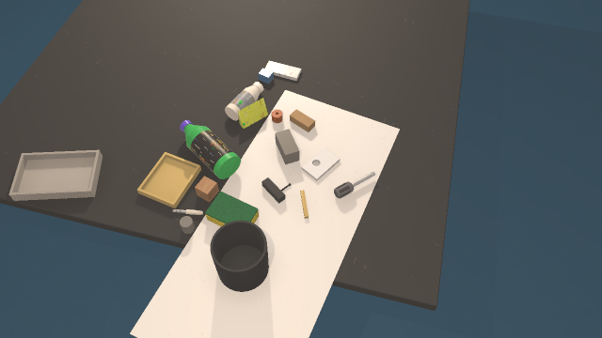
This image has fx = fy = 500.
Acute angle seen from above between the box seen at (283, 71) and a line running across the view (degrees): 19°
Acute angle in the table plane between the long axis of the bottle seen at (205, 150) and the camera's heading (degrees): 44°
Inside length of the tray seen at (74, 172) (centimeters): 16.7 centimeters
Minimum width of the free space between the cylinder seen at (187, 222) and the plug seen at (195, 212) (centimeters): 1.9 centimeters
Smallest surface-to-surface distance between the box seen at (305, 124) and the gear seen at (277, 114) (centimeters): 1.7 centimeters
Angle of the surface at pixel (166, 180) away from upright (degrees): 90°
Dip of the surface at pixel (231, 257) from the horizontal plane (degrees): 0°
